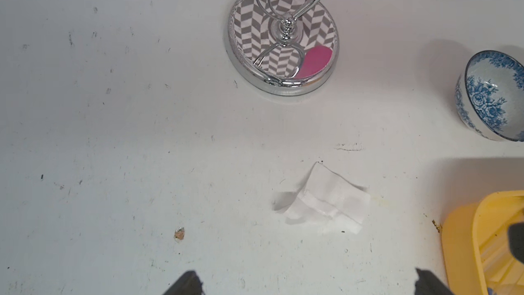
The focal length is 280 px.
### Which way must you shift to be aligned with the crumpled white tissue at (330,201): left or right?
right

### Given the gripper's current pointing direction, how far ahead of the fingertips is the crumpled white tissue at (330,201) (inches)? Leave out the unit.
7.1

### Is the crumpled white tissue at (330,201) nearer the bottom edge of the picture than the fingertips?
no

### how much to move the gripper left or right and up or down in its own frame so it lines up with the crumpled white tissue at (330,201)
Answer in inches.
1.9 to the right; 5.4 down

